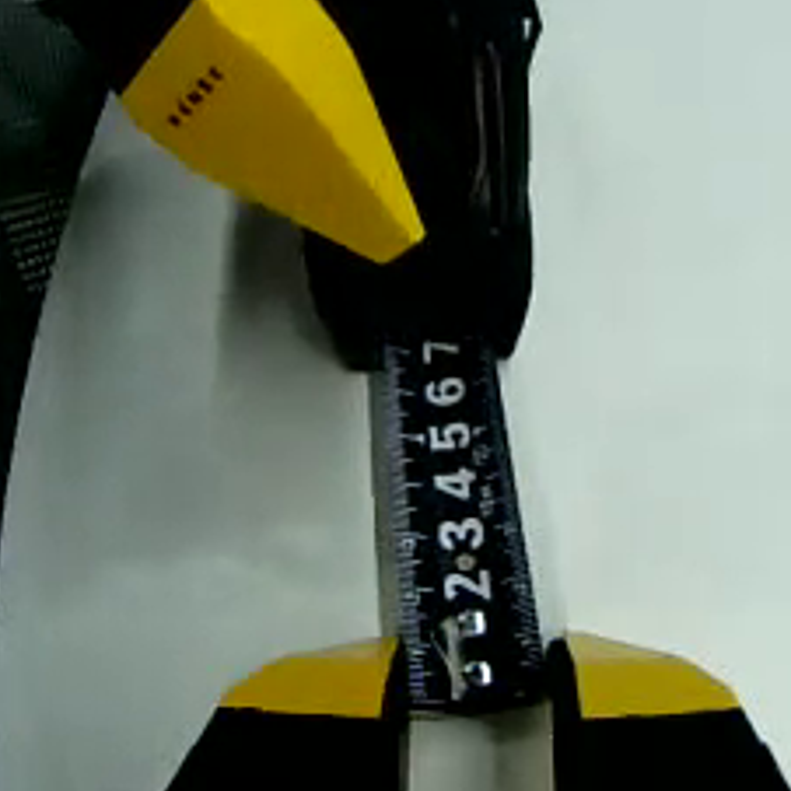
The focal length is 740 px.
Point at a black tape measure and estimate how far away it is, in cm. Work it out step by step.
Position in the image: (449, 526)
Edges: (383, 539), (518, 517)
Size in pixels = sqrt((518 - 383)^2 + (539 - 517)^2) = 137 px
True size ≈ 2.5 cm
Depth = focal length * true size / size in pixels = 740 * 2.5 / 137 = 13.5 cm
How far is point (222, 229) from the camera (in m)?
0.190
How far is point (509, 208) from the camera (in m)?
0.135
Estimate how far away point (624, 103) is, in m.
0.211
